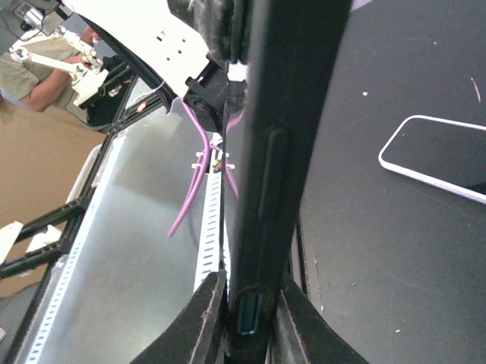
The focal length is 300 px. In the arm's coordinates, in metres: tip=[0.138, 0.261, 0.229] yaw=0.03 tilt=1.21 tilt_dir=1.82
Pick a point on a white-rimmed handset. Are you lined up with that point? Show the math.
White-rimmed handset: pixel (437, 152)
Where the gripper would land if lowered vertically: below the image
Error right in the image ≈ 0.114 m
Error up in the image ≈ 0.201 m
Image right, in the arm's axes = (cos(yaw), sin(yaw)) = (cos(0.03), sin(0.03)) = (1.000, 0.030)
Image up, in the arm's axes = (-sin(yaw), cos(yaw)) = (-0.030, 1.000)
Move = error right × image right + error up × image up = 0.114 × (1.000, 0.030) + 0.201 × (-0.030, 1.000) = (0.108, 0.204) m
New position = tip + move = (0.138, 0.261) + (0.108, 0.204) = (0.246, 0.465) m
Length of the move = √(0.108² + 0.204²) = 0.231 m
Lined up (within 0.02 m)? 0.231 ≥ 0.02, so no
